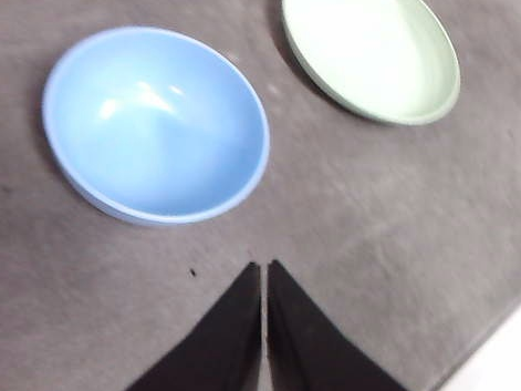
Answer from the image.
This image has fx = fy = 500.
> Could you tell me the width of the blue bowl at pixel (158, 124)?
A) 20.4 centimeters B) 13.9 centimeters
B) 13.9 centimeters
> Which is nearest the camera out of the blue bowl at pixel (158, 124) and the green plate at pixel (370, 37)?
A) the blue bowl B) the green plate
A) the blue bowl
